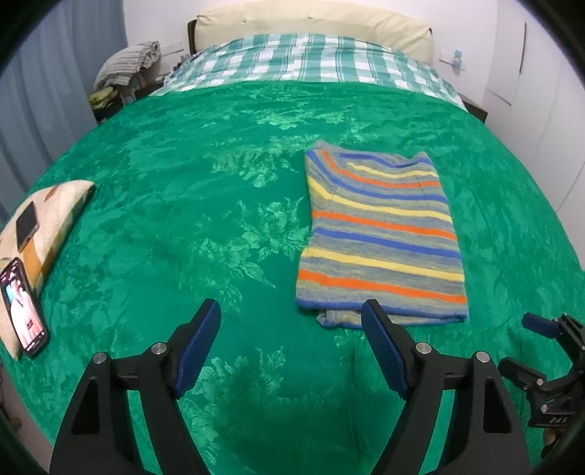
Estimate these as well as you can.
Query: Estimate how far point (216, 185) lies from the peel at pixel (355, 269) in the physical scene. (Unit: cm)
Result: I can't spot any peel.
Query: Give a pixel on the checked sheet, and its distance along the optical axis in cm.
Result: (311, 62), 84.8 centimetres
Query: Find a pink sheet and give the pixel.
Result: I don't see the pink sheet anywhere in the frame.
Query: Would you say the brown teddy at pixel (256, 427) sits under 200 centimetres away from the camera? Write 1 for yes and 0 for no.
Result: I don't see a brown teddy.
Query: Where in the image do you see the striped sweater, and how far from the camera (in cm)?
Result: (380, 241), 24.0 centimetres
